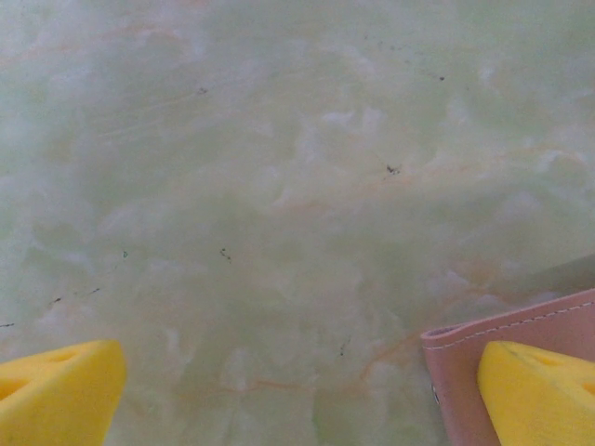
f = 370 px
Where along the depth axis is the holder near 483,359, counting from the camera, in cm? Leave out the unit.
9.2
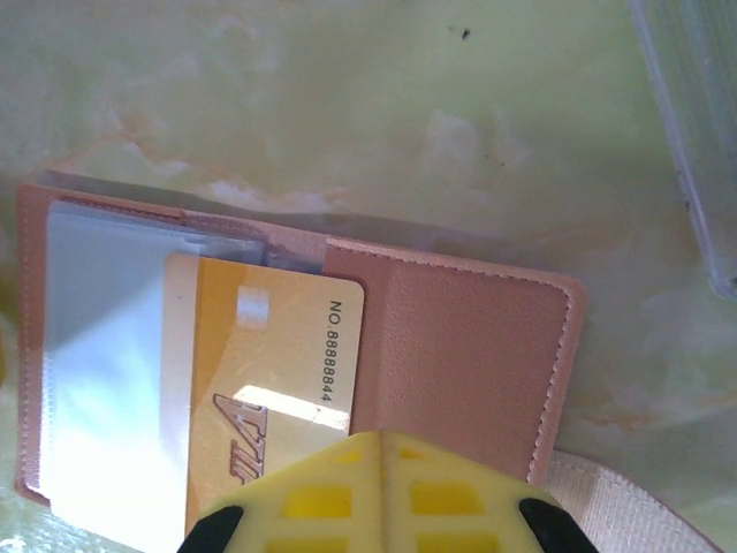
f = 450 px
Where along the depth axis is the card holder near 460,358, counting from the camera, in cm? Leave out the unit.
10.7
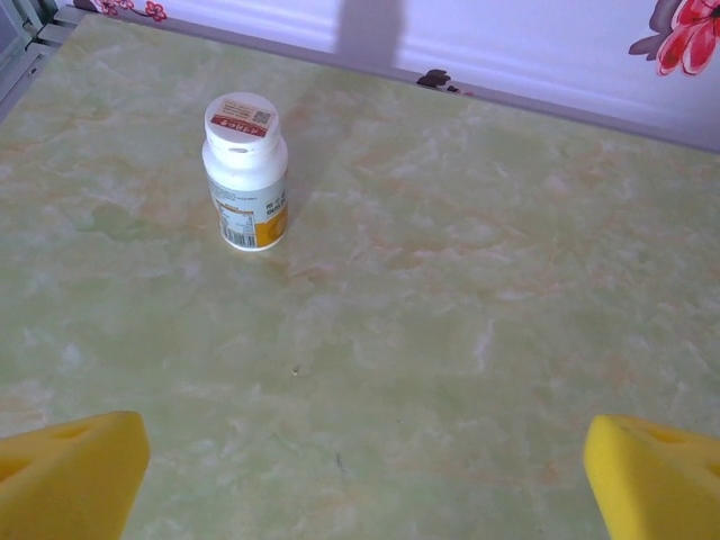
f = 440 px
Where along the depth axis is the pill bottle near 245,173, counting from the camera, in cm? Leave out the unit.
25.0
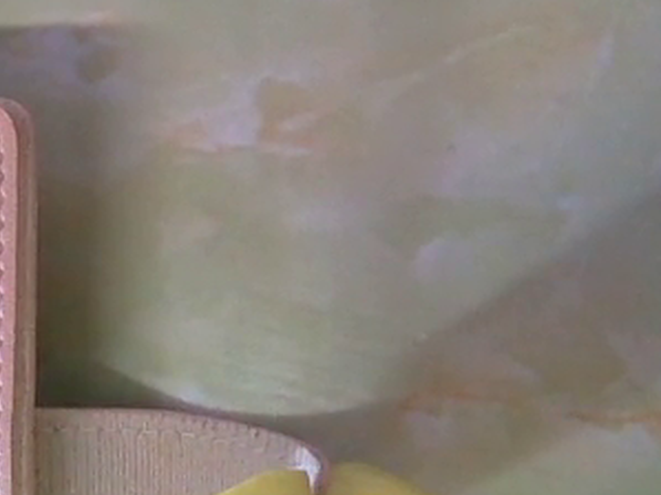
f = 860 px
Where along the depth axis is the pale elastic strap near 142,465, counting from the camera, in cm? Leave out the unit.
11.8
